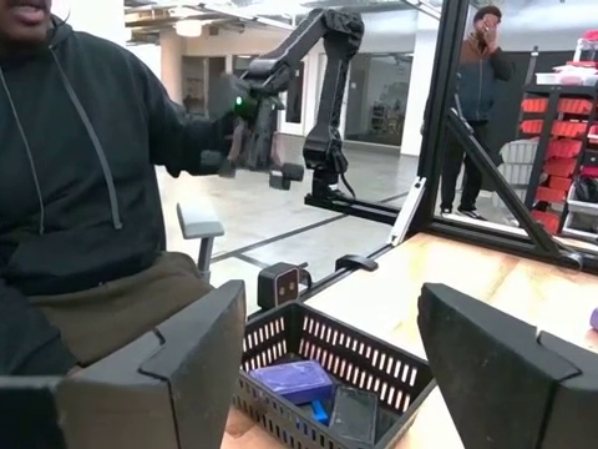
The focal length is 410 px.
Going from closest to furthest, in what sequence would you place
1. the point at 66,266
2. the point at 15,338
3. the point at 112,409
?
the point at 112,409 < the point at 15,338 < the point at 66,266

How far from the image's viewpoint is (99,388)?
0.135ft

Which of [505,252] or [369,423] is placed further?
[505,252]

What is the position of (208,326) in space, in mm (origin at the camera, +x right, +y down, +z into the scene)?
(-17, 19, 77)

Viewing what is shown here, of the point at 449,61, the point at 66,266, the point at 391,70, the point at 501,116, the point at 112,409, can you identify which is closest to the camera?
the point at 112,409

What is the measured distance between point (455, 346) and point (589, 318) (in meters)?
0.51

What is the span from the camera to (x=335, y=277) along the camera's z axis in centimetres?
58.0

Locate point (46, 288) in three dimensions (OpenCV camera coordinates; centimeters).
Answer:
(-28.6, 7.3, 44.8)

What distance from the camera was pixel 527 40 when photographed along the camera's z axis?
3.63 metres

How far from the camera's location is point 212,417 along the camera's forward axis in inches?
3.04

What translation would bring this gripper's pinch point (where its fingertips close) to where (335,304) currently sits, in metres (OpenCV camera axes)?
(0.037, 0.081, 0.396)

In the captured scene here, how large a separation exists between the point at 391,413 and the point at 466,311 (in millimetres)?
280

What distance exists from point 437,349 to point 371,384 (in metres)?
0.27

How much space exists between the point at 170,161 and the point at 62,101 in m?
0.18

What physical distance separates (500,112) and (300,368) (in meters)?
3.82

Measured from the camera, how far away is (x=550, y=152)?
2.52m

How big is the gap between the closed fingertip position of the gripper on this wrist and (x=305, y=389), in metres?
0.23

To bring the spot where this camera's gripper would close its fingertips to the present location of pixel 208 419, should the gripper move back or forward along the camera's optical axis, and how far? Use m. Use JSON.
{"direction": "back", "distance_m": 0.034}

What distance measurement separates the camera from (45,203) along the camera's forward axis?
440 millimetres

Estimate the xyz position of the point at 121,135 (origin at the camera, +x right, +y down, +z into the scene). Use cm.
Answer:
(-22.4, -11.2, 50.5)

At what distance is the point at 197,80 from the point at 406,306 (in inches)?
182.34

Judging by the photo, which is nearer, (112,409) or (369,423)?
(112,409)

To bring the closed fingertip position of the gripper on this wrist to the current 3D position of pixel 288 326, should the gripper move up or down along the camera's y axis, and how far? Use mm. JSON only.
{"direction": "down", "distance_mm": 78}

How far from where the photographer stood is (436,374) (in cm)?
9.8

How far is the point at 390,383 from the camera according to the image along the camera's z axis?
0.33 m

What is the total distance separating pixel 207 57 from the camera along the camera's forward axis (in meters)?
4.53

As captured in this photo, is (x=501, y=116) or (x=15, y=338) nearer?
(x=15, y=338)
